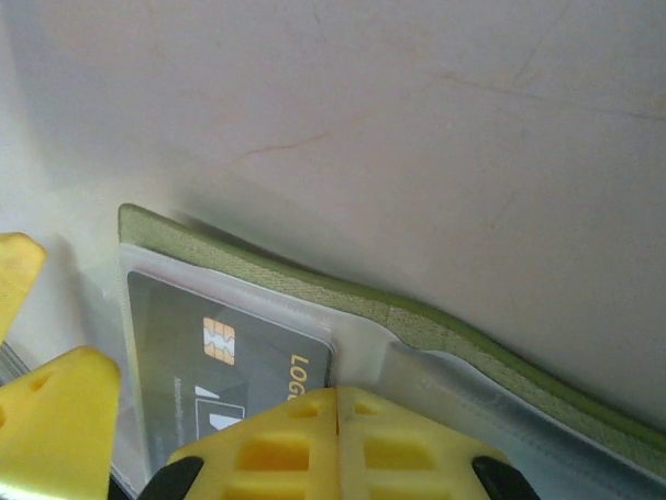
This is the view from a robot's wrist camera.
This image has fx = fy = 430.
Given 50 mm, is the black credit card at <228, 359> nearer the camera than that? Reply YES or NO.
NO.

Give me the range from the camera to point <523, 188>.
6 cm.

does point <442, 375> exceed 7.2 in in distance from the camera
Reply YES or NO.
NO.

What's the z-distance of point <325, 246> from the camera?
9 cm.

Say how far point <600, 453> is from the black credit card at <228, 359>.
8 cm.

